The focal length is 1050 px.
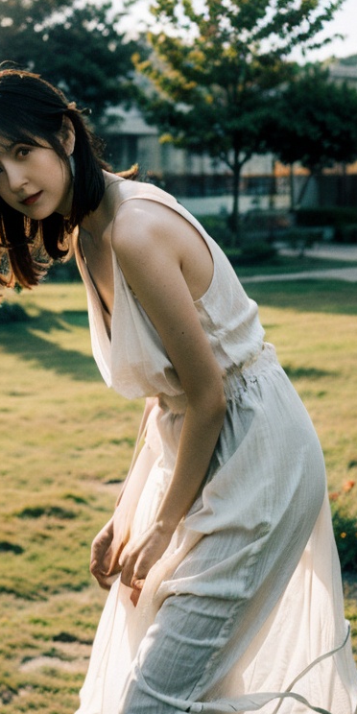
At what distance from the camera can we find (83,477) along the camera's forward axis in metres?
7.44

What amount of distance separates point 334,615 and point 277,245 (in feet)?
102

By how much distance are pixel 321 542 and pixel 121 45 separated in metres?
31.7

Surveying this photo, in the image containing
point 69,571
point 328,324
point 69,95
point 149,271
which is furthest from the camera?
point 69,95

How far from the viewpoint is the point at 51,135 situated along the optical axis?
2.23m

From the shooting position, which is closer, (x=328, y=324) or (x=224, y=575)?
(x=224, y=575)

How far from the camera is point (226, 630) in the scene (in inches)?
83.6

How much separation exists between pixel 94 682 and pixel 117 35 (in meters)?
31.9

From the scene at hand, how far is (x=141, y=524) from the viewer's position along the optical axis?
8.21 ft

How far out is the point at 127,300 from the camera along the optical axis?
215 cm

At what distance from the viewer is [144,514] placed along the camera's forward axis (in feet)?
8.21

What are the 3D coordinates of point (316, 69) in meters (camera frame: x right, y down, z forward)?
(4.05, -8.47, 32.00)

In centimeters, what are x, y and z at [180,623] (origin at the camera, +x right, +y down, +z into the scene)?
(1, 53, 209)

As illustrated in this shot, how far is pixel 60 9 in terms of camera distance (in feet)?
109

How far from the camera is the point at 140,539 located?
2.34 m

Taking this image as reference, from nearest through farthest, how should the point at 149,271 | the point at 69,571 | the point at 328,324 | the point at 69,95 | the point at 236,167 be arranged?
the point at 149,271 → the point at 69,571 → the point at 328,324 → the point at 236,167 → the point at 69,95

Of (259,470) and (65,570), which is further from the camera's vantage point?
(65,570)

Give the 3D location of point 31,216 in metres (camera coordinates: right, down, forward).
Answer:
(-0.32, -0.30, 2.28)

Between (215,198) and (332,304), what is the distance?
3236 centimetres

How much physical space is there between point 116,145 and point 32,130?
5040 centimetres

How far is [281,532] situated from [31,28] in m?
32.7

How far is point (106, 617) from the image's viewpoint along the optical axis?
256cm

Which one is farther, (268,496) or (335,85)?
(335,85)
